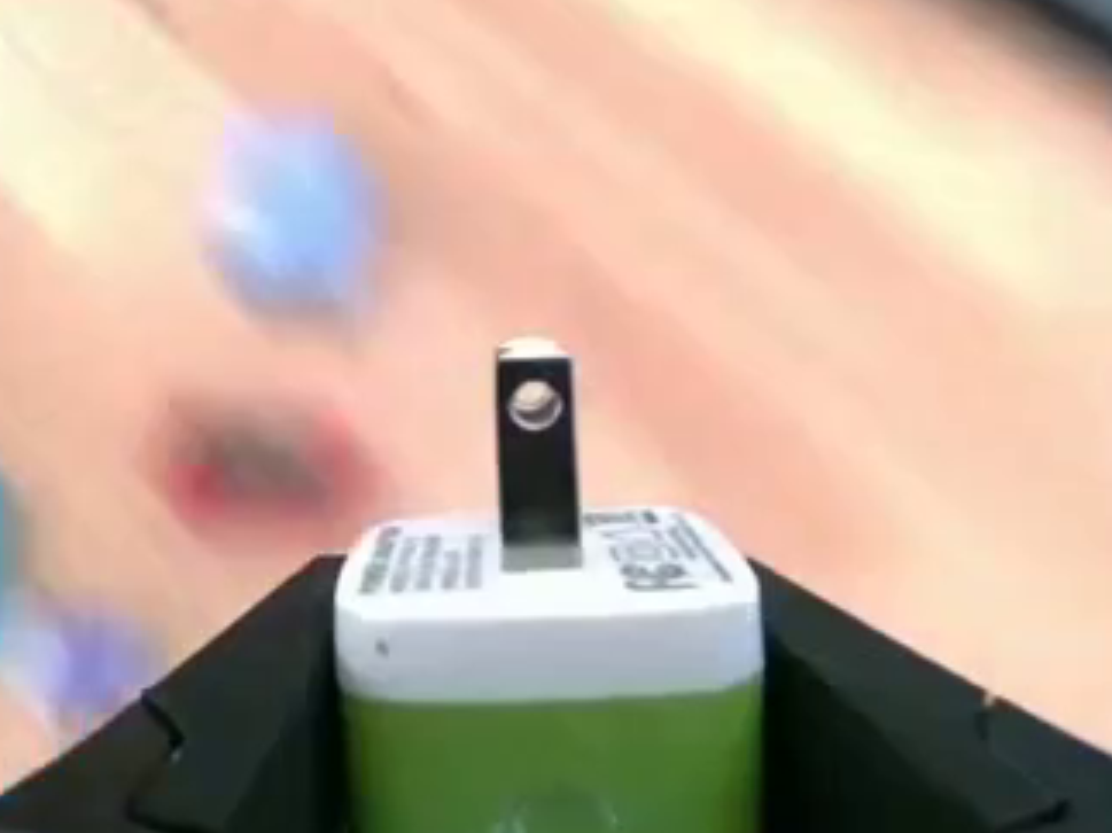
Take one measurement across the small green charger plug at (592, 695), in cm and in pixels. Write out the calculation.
Real size ≈ 3.1 cm
Endpoints: (342, 695), (762, 695)
Size in pixels = 762 - 342 = 420 px
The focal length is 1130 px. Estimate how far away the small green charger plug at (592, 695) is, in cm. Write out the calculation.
Depth = focal length · real size / size in pixels = 1130 · 3.1 / 420 = 8.3 cm
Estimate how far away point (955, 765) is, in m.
0.065
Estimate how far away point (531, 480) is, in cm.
9.3
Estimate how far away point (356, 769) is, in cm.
8.4
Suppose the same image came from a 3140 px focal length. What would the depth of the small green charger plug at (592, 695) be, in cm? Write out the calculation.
Depth = focal length · real size / size in pixels = 3140 · 3.1 / 420 = 23.2 cm
